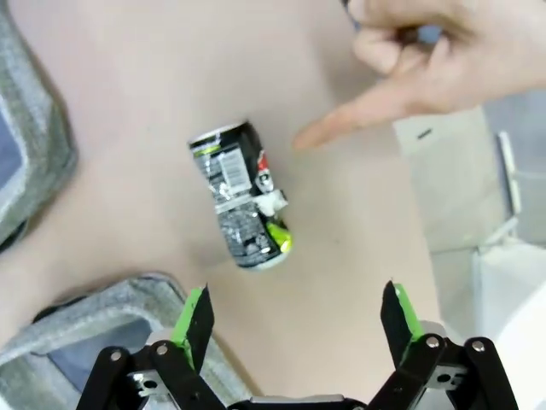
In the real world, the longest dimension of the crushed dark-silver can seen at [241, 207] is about 108 millimetres.
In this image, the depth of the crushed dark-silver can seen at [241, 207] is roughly 226 millimetres.
